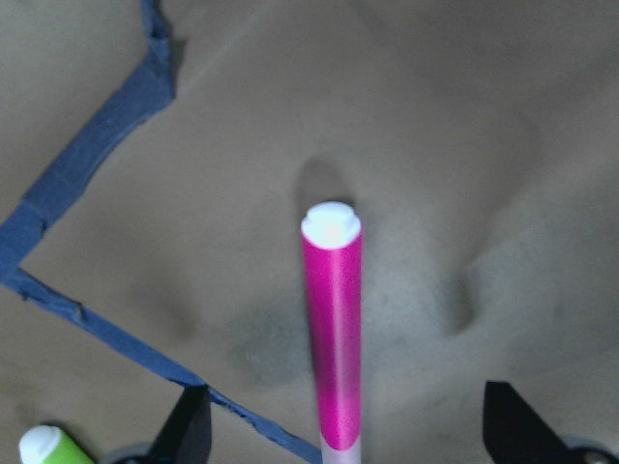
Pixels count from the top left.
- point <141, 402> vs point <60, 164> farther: Point <141, 402>.
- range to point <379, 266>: 0.13 m.
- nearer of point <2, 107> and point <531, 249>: Point <2, 107>.
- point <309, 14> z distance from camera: 0.09 m.
